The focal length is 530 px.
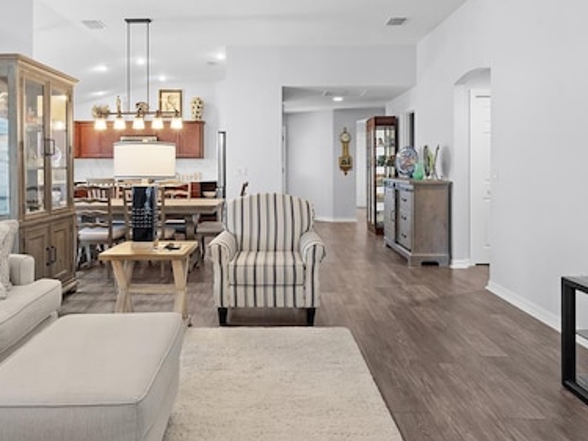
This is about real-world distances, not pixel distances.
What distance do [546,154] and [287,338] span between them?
2.26 m

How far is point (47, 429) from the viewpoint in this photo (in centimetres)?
163

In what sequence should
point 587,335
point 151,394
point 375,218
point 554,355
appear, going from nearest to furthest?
point 151,394, point 587,335, point 554,355, point 375,218

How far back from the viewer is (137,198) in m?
3.90

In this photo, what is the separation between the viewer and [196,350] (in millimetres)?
3325

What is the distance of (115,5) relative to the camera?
5248mm

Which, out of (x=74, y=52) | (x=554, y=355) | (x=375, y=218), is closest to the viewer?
(x=554, y=355)

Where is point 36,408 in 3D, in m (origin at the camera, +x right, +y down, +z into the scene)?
(-0.79, 0.57, 1.64)

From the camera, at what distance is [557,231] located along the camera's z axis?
3.79 metres

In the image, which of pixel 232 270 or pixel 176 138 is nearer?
pixel 232 270

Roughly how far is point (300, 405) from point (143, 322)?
0.85 m

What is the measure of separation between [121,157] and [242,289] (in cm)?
125

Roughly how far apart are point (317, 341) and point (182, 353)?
0.86 meters

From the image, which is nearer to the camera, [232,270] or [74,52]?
[232,270]

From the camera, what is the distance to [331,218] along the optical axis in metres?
11.2

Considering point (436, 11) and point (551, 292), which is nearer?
point (551, 292)

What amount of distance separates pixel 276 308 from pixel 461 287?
6.58 ft

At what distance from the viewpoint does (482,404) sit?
269 cm

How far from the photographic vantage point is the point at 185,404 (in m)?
2.60

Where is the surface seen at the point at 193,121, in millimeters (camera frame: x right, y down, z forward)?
(-1891, -1860, 9774)

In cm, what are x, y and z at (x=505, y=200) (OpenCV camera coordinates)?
(180, -18, 462)

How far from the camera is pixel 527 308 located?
425cm

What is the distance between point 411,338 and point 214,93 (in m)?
7.42
